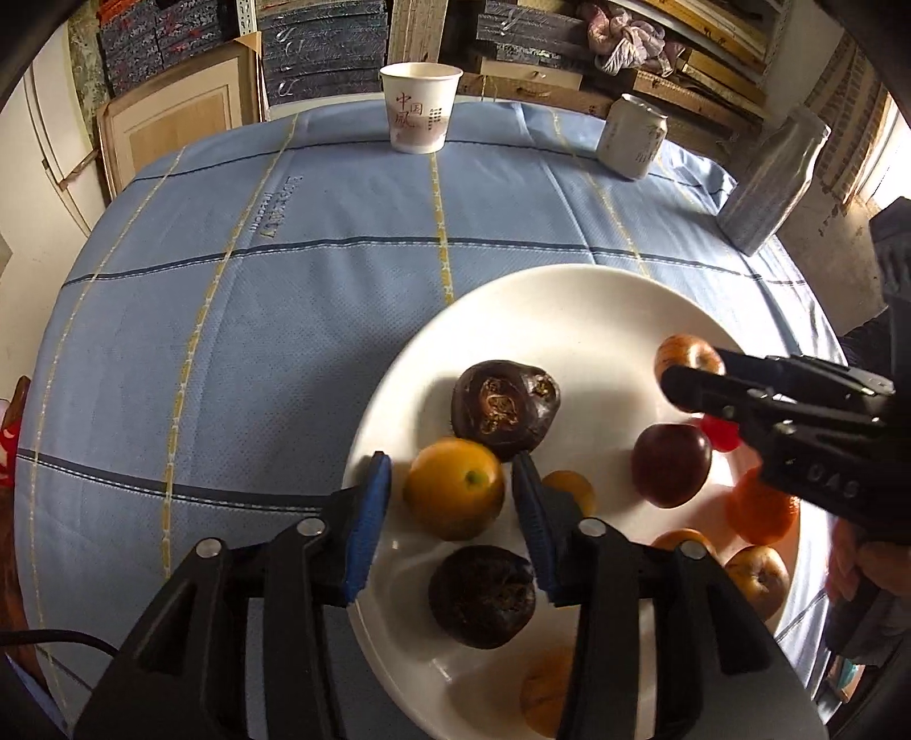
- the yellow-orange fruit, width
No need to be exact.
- 0.03 m
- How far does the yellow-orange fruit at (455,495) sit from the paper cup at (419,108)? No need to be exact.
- 0.30 m
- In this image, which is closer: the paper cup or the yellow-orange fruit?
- the yellow-orange fruit
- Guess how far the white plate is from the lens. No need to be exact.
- 0.17 m
